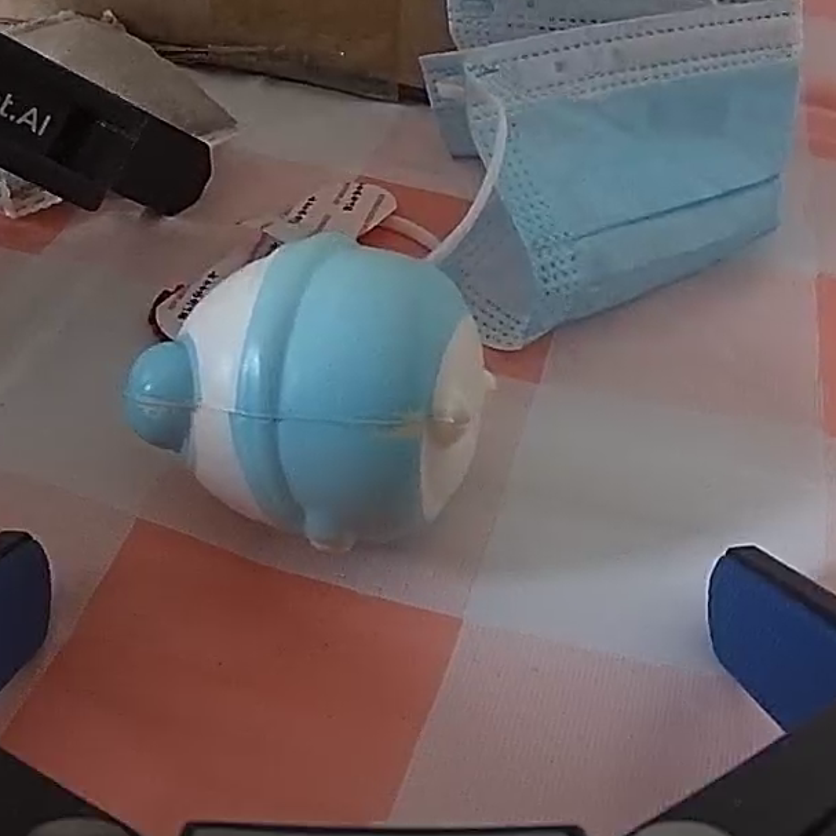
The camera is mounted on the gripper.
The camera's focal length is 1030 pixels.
In a copy of this image mirrored top-to-bottom, is the light blue face mask located at <635, 146> to the right or left of the rounded blue-and-white soft toy located at <321, 389>? Return JSON.
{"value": "right"}
To guard the rounded blue-and-white soft toy located at <321, 389> against a sideways collision with the light blue face mask located at <635, 146>, on which side of the rounded blue-and-white soft toy located at <321, 389> should a bumper go, left or right? Return JSON.
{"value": "right"}
Does the light blue face mask located at <635, 146> miss out on being the less distant of it and the rounded blue-and-white soft toy located at <321, 389> from the lens? Return JSON.
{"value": "yes"}
Moving straight at a fixed speed, which of the rounded blue-and-white soft toy located at <321, 389> or the light blue face mask located at <635, 146> would take the camera fewer seconds to touch? Return JSON.
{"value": "the rounded blue-and-white soft toy"}
